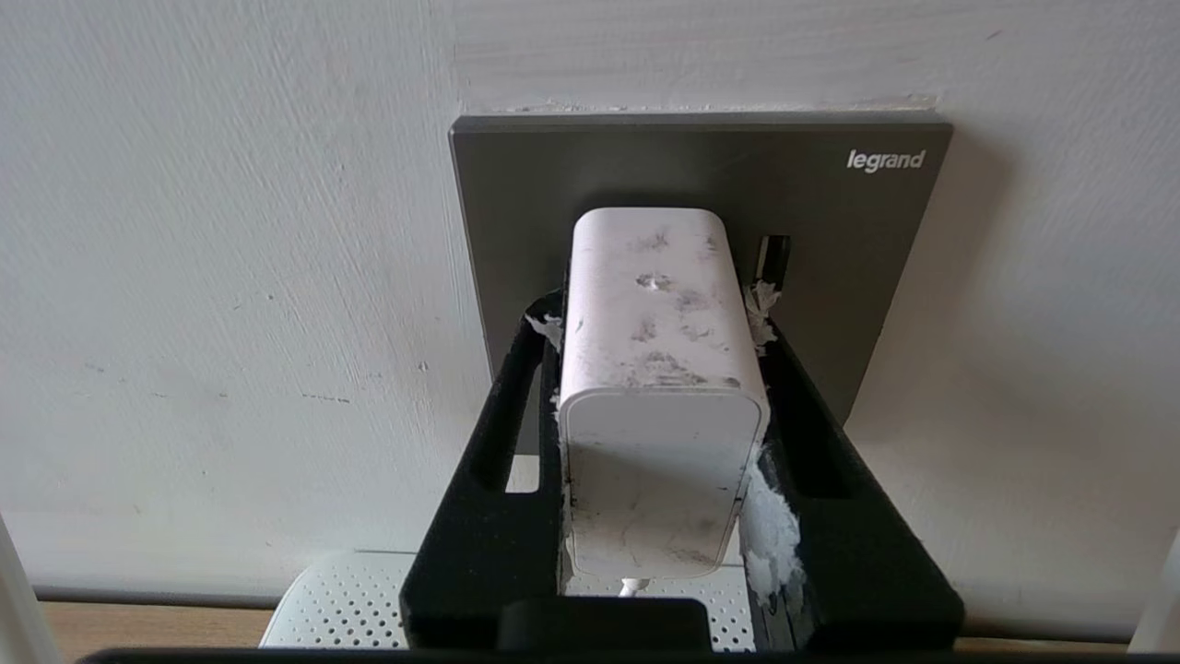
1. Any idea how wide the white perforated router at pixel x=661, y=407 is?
1.1 inches
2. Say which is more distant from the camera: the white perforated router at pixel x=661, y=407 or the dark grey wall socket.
The dark grey wall socket
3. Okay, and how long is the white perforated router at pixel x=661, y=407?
2.6 inches
